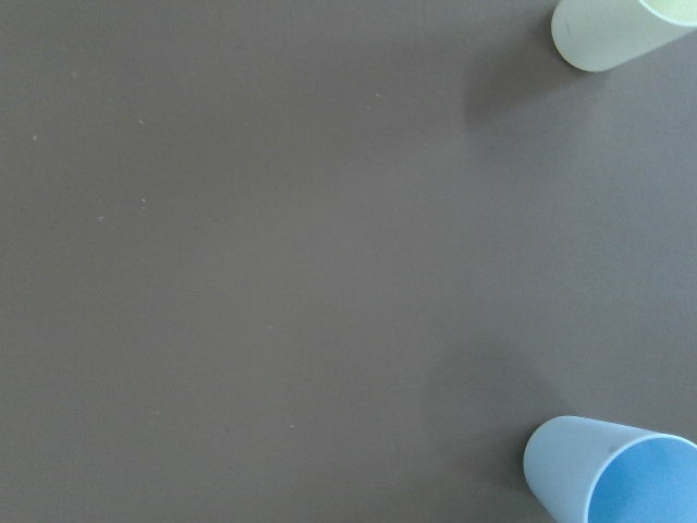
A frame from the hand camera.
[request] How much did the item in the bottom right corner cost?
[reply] Can't tell from a photo.
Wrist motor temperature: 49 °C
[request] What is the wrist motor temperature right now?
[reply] The wrist motor is at 49 °C.
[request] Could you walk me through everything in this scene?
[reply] A plain, dark grey surface fills most of the view, with a few tiny pale specks on it. At the right side there are two cups, a pale whitish-green one at the top and a light blue one at the bottom, both partly cut off by the edge of the photo. Each casts a soft shadow on the surface.
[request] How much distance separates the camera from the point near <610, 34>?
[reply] around 29.2 centimetres
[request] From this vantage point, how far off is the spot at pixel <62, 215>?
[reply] around 28.6 centimetres
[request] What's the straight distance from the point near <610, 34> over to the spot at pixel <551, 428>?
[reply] around 23.4 centimetres
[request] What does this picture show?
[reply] It shows a light blue cup and a pale whitish-green cup at the right edge of a mostly bare dark grey surface.
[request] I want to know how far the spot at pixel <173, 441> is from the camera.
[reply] around 28.7 centimetres
